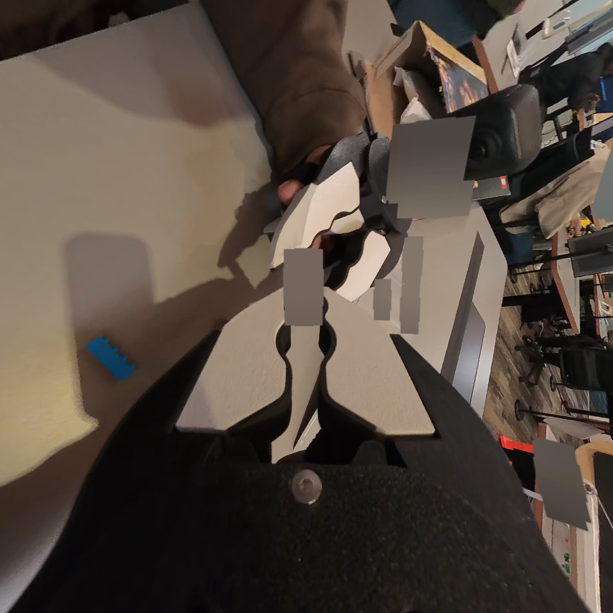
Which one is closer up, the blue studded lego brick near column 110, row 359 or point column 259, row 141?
The blue studded lego brick near column 110, row 359
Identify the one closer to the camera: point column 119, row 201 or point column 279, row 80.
Point column 119, row 201
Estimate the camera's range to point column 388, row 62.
Roughly 395 millimeters
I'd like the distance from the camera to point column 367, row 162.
Roughly 179 millimeters
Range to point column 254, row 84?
Roughly 254 millimeters
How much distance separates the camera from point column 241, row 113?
Roughly 263 millimeters
